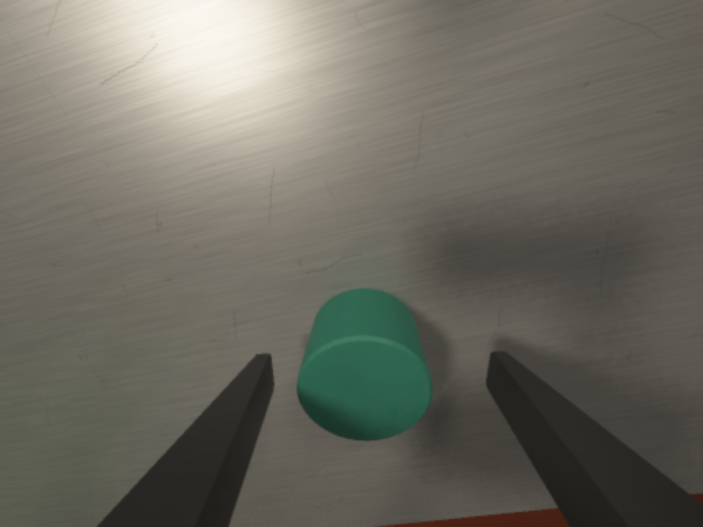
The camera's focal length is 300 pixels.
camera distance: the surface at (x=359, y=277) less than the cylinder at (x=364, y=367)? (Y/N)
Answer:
N.
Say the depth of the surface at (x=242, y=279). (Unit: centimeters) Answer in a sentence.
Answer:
The estimated depth of the surface at (x=242, y=279) from the camera is 11.8 cm.
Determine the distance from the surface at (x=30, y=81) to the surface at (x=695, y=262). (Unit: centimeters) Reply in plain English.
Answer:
Straight-line distance, the surface at (x=30, y=81) to the surface at (x=695, y=262): 23.2 cm.
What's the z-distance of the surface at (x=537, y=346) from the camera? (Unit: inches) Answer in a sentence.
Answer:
The surface at (x=537, y=346) sits 4.9 in from the camera.
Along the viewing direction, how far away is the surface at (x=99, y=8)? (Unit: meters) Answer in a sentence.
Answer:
Seen from the camera, the surface at (x=99, y=8) lies at a depth of 0.087 m.
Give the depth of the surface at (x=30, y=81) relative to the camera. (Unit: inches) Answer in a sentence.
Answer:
The camera sees the surface at (x=30, y=81) at a depth of 3.7 in.
